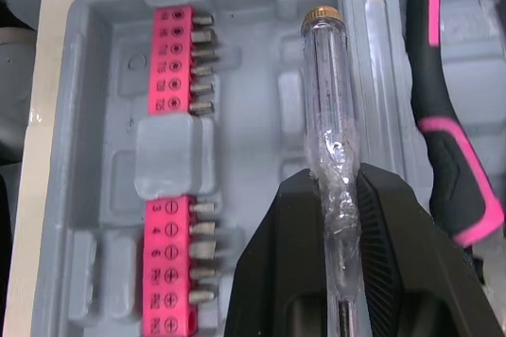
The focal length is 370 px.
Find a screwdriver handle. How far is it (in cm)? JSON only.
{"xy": [465, 208], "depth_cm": 12.9}
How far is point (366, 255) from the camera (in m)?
0.08
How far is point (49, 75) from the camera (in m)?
0.18
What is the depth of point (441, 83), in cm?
14.4
